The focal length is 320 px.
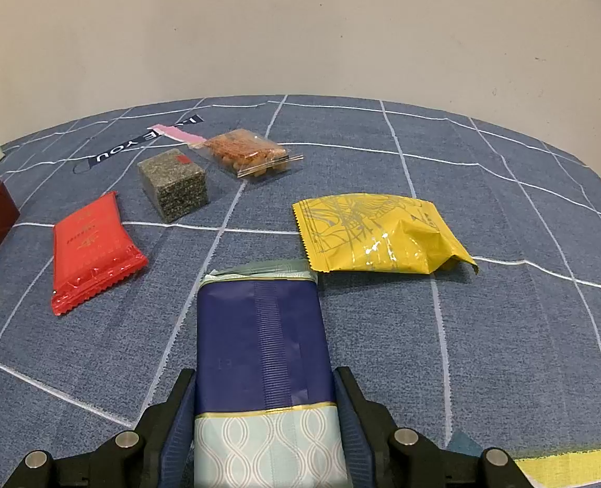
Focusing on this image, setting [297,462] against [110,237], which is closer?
[297,462]

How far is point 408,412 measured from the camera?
11.0 centimetres

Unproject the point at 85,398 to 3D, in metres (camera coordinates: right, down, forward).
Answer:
(-0.096, 0.066, 0.108)

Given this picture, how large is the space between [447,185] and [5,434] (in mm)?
332

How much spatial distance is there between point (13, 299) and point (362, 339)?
22.2 centimetres

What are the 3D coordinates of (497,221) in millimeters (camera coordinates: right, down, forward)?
(146, -22, 207)

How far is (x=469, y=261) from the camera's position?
15.7cm

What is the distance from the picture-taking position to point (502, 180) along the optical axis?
0.255 m

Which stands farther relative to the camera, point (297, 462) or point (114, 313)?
point (114, 313)

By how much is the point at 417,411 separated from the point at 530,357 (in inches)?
2.89

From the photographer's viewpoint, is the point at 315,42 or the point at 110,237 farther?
the point at 315,42

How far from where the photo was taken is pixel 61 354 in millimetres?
124

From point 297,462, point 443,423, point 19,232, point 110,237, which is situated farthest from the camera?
point 19,232

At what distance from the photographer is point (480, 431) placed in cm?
10.1

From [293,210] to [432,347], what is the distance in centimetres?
11.9

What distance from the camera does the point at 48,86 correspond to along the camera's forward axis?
41.2cm

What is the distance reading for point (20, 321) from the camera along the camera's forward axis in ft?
0.450

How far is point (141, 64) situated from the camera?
1.298 ft

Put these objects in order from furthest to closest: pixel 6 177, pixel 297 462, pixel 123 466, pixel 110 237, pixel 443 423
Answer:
pixel 6 177 > pixel 110 237 > pixel 443 423 > pixel 297 462 > pixel 123 466

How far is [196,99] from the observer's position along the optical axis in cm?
42.5

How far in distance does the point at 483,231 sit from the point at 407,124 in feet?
0.605

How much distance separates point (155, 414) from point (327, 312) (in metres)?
0.091

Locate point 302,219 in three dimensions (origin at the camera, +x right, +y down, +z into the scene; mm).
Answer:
(1, -14, 180)
